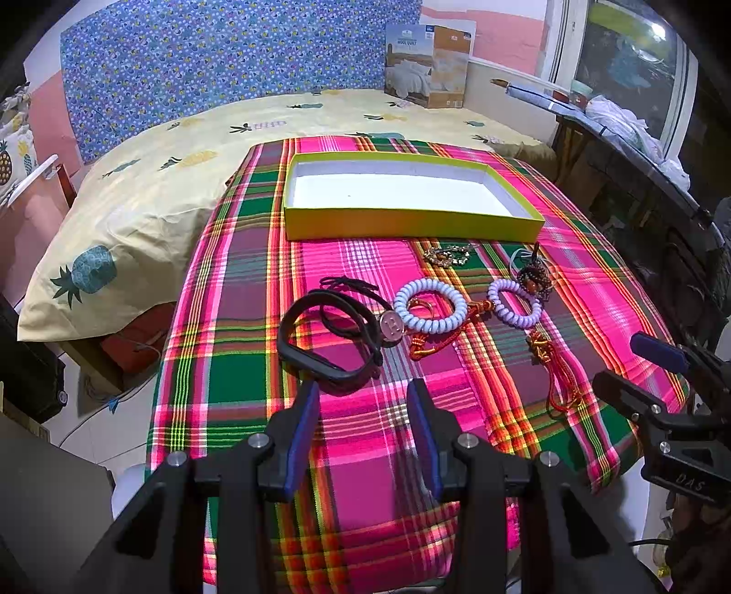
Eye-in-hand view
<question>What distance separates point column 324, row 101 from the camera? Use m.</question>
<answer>1.044 m</answer>
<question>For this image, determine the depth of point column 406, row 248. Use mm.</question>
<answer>248 mm</answer>
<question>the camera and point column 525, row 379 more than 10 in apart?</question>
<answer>no</answer>
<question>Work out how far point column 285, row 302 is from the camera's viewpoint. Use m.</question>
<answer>0.199 m</answer>
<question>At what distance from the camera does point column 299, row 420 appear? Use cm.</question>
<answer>9.0 cm</answer>
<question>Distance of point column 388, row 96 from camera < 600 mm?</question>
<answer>no</answer>
